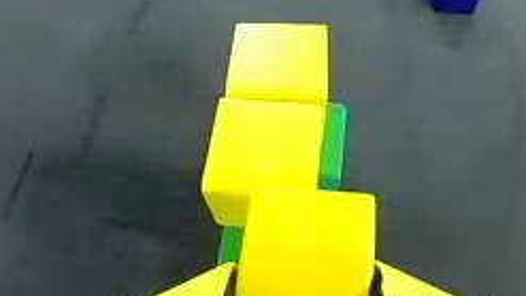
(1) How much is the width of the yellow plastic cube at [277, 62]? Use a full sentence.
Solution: The yellow plastic cube at [277, 62] measures 3.0 centimetres across.
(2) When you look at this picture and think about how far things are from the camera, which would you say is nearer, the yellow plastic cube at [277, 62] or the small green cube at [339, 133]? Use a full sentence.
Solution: Of the small green cube at [339, 133] and the yellow plastic cube at [277, 62], the one nearer the lens is the yellow plastic cube.
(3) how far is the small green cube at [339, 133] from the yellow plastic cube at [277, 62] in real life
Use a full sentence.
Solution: In the real scene, the yellow plastic cube at [277, 62] and the small green cube at [339, 133] are separated by 3.8 centimetres, point to point.
